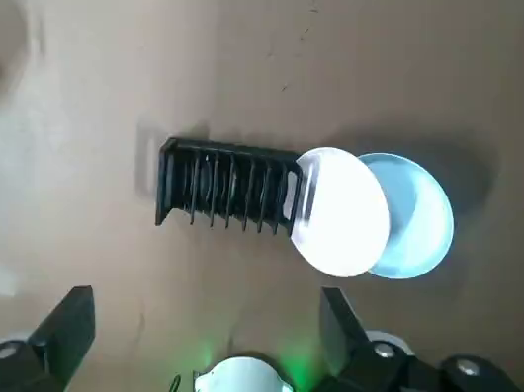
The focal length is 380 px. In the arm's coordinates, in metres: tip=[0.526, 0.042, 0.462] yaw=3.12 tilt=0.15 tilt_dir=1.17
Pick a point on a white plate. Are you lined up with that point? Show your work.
White plate: pixel (340, 210)
Where the gripper would land: (242, 117)
Gap right in the image ~ 0.148 m
Gap up in the image ~ -0.130 m
Image right, in the arm's axes = (cos(yaw), sin(yaw)) = (cos(3.12), sin(3.12)) = (-1.000, 0.022)
Image up, in the arm's axes = (-sin(yaw), cos(yaw)) = (-0.022, -1.000)
Move = gap right * image right + gap up * image up = 0.148 * (-1.000, 0.022) + (-0.130) * (-0.022, -1.000) = (-0.145, 0.133) m
New position = tip + move = (0.526, 0.042) + (-0.145, 0.133) = (0.381, 0.175) m
Distance to move = sqrt((-0.145)**2 + 0.133**2) = 0.197 m
Lined up (within 0.02 m)? 0.197 >= 0.02, so no
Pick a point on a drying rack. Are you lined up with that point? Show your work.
Drying rack: pixel (225, 185)
Where the gripper would land: (242, 117)
Gap right in the image ~ -0.025 m
Gap up in the image ~ -0.101 m
Image right, in the arm's axes = (cos(yaw), sin(yaw)) = (cos(3.12), sin(3.12)) = (-1.000, 0.022)
Image up, in the arm's axes = (-sin(yaw), cos(yaw)) = (-0.022, -1.000)
Move = gap right * image right + gap up * image up = -0.025 * (-1.000, 0.022) + (-0.101) * (-0.022, -1.000) = (0.027, 0.100) m
New position = tip + move = (0.526, 0.042) + (0.027, 0.100) = (0.553, 0.142) m
Distance to move = sqrt(0.027**2 + 0.100**2) = 0.104 m
Lined up (within 0.02 m)? 0.104 >= 0.02, so no
